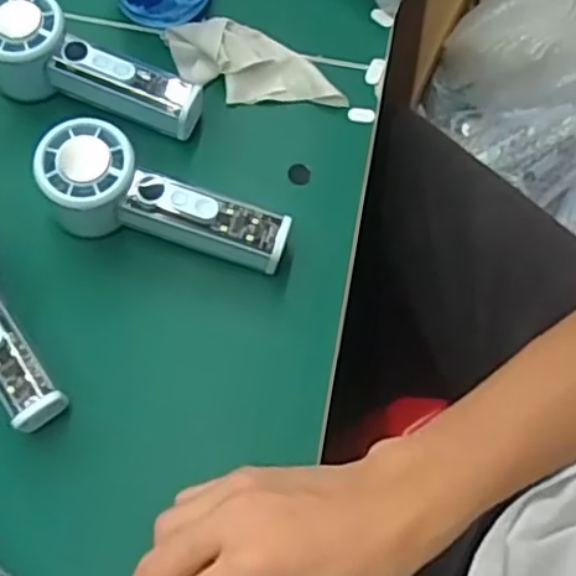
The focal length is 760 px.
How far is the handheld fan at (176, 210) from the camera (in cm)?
45.7
